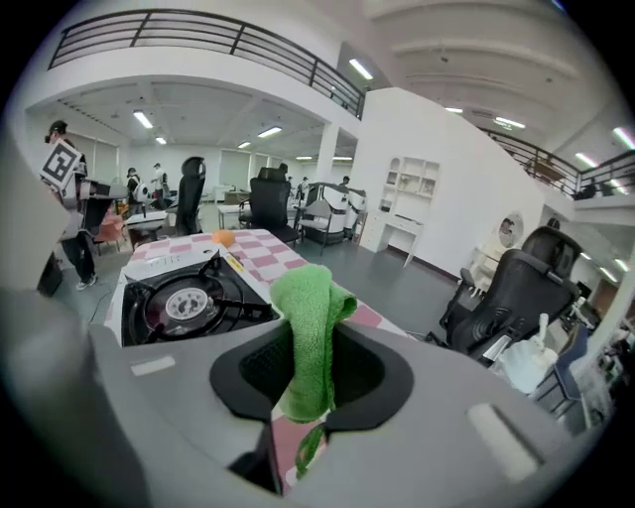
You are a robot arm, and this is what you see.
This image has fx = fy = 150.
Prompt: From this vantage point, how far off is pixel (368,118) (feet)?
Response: Around 8.9ft.

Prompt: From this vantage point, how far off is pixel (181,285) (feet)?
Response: Around 0.7ft.

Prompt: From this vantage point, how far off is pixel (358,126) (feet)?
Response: Around 9.6ft.

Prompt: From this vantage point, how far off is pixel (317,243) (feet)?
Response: Around 8.9ft.

